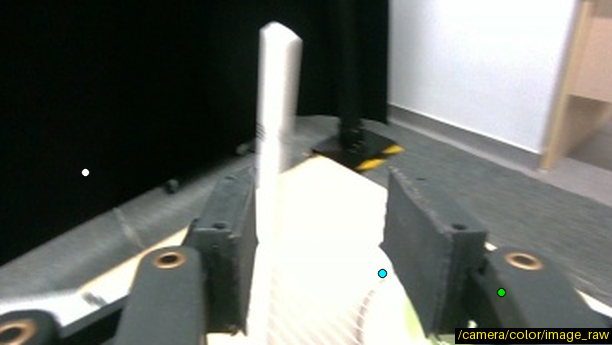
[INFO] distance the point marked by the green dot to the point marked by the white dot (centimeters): 152.8
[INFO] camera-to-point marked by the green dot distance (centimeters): 6.3
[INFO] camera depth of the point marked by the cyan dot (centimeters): 47.4
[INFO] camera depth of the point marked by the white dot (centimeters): 133.5
